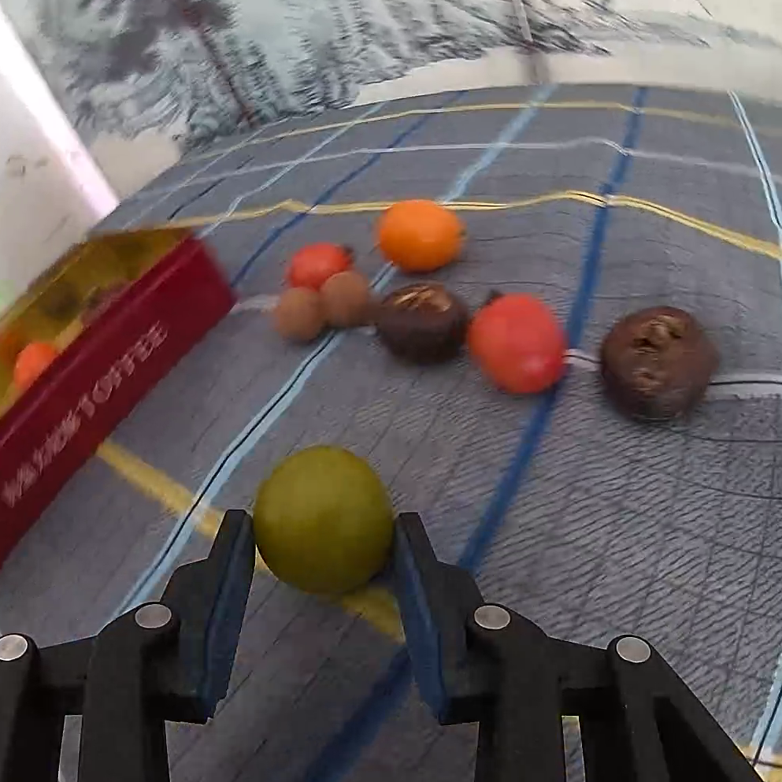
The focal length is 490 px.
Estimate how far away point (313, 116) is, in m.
0.590
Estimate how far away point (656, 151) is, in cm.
24.1
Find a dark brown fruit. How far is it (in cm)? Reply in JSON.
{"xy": [661, 359], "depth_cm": 12.1}
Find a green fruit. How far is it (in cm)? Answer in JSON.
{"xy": [324, 509], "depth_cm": 11.0}
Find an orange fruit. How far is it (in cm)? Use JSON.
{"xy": [420, 235], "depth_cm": 21.4}
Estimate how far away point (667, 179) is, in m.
0.215
